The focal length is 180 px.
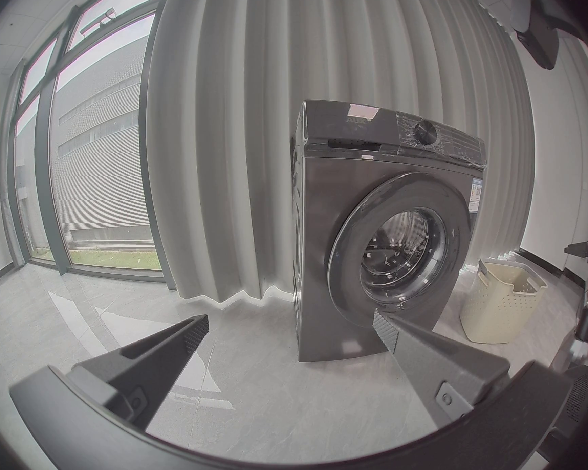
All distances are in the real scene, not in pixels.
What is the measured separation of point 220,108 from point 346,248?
0.741 meters

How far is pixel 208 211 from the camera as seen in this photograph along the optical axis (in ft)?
2.366

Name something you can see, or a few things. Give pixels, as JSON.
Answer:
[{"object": "washer", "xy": [383, 232]}, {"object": "large window", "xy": [92, 151]}]

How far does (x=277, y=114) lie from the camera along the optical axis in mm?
643

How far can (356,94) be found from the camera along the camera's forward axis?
670 millimetres

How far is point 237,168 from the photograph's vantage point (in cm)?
69.2

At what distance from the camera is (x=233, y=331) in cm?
74.1

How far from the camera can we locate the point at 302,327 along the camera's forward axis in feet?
1.680

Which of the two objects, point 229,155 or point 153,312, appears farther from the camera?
point 153,312

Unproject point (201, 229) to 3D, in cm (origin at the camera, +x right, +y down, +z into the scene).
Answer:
(-42.1, -2.3, 74.0)

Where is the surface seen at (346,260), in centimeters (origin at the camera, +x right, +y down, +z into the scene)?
(11.9, 5.9, 39.2)

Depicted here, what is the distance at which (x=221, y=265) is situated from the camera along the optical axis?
0.836m

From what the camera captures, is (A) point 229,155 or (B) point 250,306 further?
(B) point 250,306

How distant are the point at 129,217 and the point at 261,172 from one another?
1022 millimetres

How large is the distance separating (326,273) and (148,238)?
1.224m

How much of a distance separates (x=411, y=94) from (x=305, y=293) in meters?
1.031

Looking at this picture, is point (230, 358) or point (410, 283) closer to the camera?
point (410, 283)

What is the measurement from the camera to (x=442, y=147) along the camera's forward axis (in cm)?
33.1
